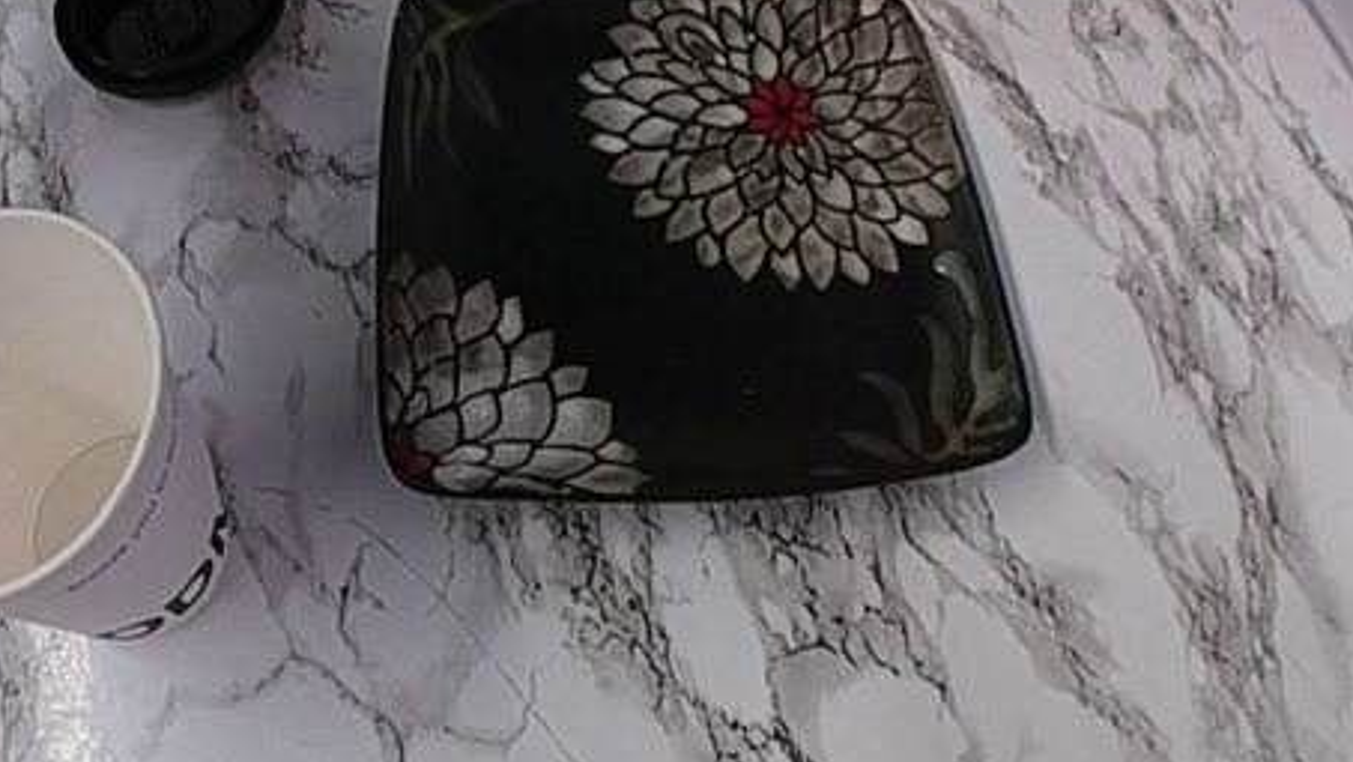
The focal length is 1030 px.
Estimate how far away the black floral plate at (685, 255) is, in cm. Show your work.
Actual size ≈ 19.4 cm
Edges: (380, 239), (987, 239)
Size in the image = 987 - 380 = 607 px
Depth = focal length · actual size / size in the image = 1030 · 19.4 / 607 = 32.9 cm
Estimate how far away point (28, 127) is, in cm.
33.4
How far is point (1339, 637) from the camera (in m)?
0.299
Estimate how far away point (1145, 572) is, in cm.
30.4
